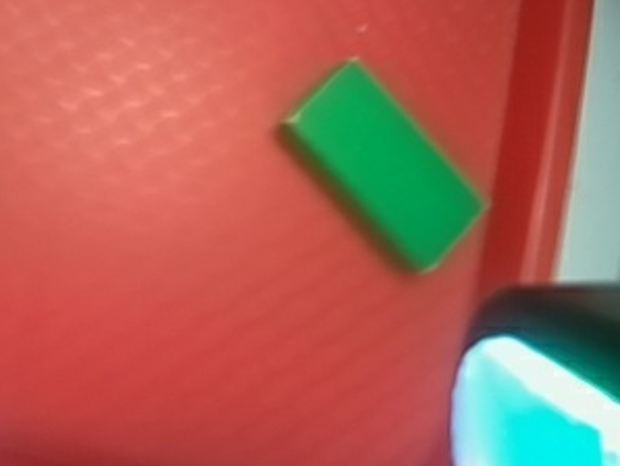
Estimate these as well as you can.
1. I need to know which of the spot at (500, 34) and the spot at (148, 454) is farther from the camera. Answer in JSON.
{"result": "spot at (500, 34)"}
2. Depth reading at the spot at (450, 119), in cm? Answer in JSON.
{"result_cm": 24.3}
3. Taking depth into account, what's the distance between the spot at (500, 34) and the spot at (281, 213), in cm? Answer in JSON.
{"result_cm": 10.3}
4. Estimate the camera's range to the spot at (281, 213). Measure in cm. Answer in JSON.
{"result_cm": 22.5}
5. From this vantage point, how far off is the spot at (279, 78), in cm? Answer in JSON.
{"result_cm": 22.6}
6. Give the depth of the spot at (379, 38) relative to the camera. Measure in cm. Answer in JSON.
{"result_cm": 23.7}
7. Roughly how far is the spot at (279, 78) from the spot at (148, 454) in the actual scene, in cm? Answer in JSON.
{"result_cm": 12.6}
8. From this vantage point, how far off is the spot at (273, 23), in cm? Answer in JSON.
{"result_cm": 22.6}
